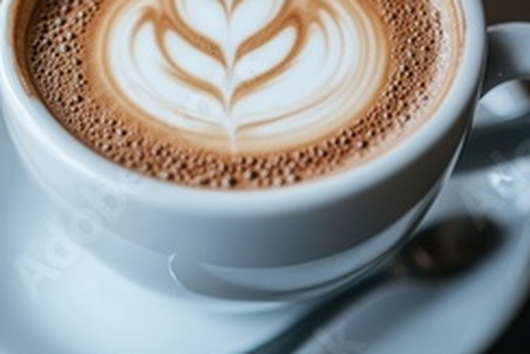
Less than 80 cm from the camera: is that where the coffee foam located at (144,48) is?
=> Yes
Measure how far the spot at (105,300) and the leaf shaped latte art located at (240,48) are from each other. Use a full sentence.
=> The 3D distance between the spot at (105,300) and the leaf shaped latte art located at (240,48) comes to 60 mm.
